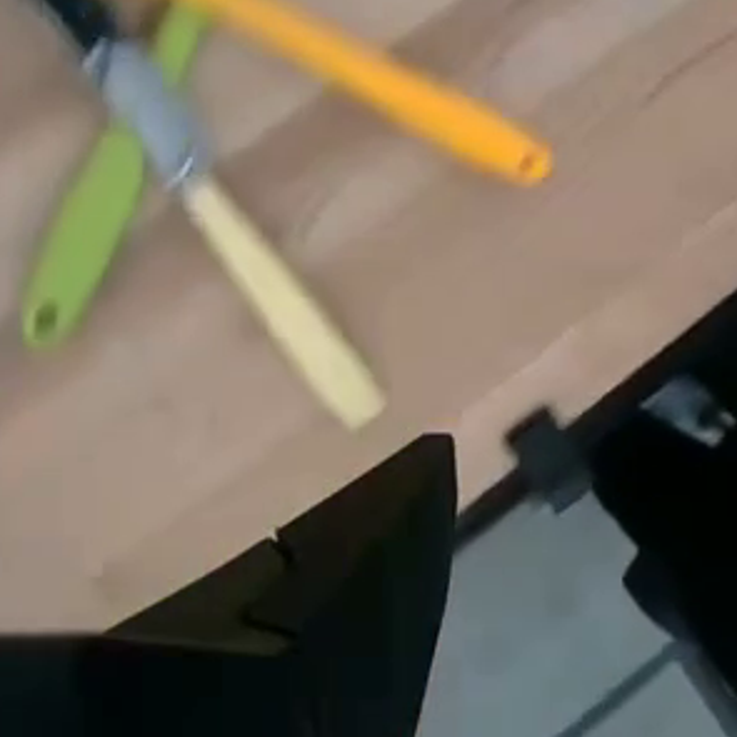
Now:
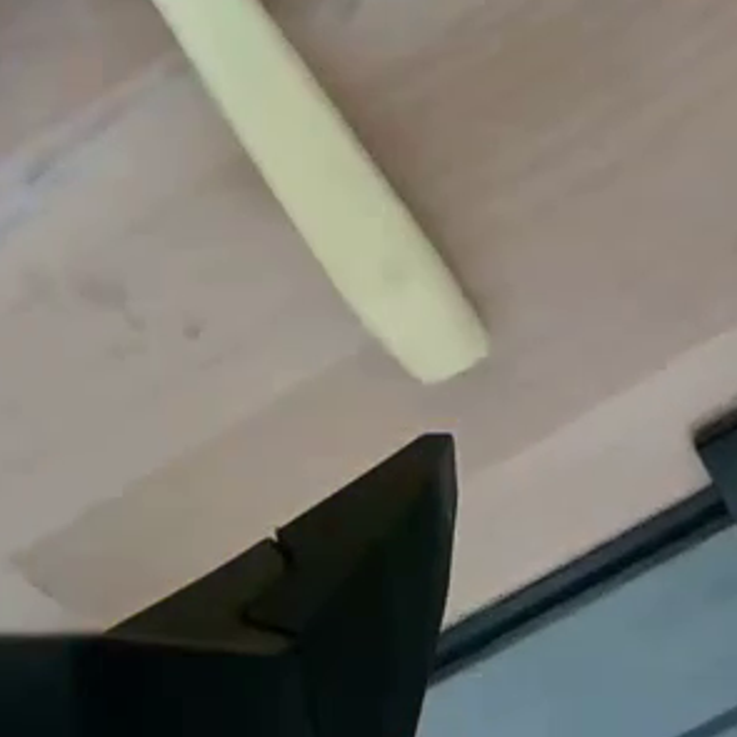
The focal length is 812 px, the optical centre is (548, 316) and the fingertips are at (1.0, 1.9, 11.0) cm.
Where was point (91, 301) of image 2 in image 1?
[157, 409]
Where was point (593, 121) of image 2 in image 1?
[432, 271]
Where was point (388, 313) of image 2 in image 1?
[333, 391]
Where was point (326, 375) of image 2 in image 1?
[290, 437]
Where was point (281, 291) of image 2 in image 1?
[266, 390]
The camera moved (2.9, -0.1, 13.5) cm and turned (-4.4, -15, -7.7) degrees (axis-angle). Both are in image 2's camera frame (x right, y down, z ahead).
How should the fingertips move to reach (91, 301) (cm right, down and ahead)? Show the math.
In image 1: (157, 409)
Lens distortion: small
With the camera's turn undone = (157, 409) rotated by (4.4, 15, 7.7) degrees = (391, 306)
Shift in x = 391 - 91 = 300 px
Pixels from centre = 391 - 548 = -157 px
Depth = (focal length * move right - pixels from centre * move ahead) / shift = (812 * 2.9 - (-157) * 13.5) / 300 = (2354.8 - (-2119.5)) / 300 = 4474.3 / 300 = 14.9 cm
Right of the camera = (x - centre x) * depth / focal length = (91 - 548) * 14.9 / 812 = -8.4 cm
Down from the camera = (y - centre y) * depth / focal length = (301 - 316) * 14.9 / 812 = -0.3 cm
From the fingertips = (right, down, depth) - fingertips = (-8.4, -0.3, 14.9) - (1.0, 1.9, 11.0) = (-9.4, -2.2, 3.9) cm
Would the fingertips close on that exact spot? no
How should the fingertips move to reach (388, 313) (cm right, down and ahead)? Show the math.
In image 1: (333, 391)
Lens distortion: small
With the camera's turn undone = (333, 391) rotated by (4.4, 15, 7.7) degrees = (547, 312)
Shift in x = 547 - 388 = 159 px
Pixels from centre = 547 - 548 = -1 px
Depth = (focal length * move right - pixels from centre * move ahead) / shift = (812 * 2.9 - (-1) * 13.5) / 159 = (2354.8 - (-13.5)) / 159 = 2368.3 / 159 = 14.9 cm
Right of the camera = (x - centre x) * depth / focal length = (388 - 548) * 14.9 / 812 = -2.9 cm
Down from the camera = (y - centre y) * depth / focal length = (313 - 316) * 14.9 / 812 = -0.1 cm
From the fingertips = (right, down, depth) - fingertips = (-2.9, -0.1, 14.9) - (1.0, 1.9, 11.0) = (-3.9, -2.0, 3.9) cm
Would the fingertips close on that exact spot? no
